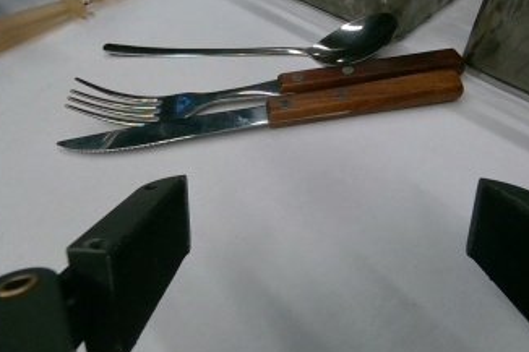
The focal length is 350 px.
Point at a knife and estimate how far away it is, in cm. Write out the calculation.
Pixel: (411, 90)
Edges: (59, 145), (462, 82)
Size in the image = sqrt((462 - 59)^2 + (145 - 82)^2) = 408 px
Real size: about 20.2 cm
Depth = focal length * real size / size in the image = 350 * 20.2 / 408 = 17.3 cm
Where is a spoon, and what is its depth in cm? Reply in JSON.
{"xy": [361, 36], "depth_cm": 19.1}
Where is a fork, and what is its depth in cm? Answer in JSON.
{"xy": [127, 109], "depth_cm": 19.1}
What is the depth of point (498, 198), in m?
0.084
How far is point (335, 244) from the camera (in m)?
0.136
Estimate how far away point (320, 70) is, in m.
0.183
